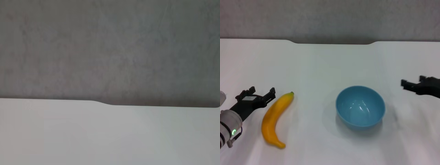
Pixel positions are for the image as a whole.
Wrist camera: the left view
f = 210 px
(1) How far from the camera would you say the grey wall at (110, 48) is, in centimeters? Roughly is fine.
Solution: About 53 cm.
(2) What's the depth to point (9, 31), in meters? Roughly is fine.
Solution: About 0.48 m.
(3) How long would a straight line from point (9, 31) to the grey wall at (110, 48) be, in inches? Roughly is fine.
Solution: About 9 in.
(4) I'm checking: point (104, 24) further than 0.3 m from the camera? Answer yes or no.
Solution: Yes.
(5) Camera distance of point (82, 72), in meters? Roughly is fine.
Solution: About 0.54 m.
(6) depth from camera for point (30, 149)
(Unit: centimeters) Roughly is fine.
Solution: About 37 cm.
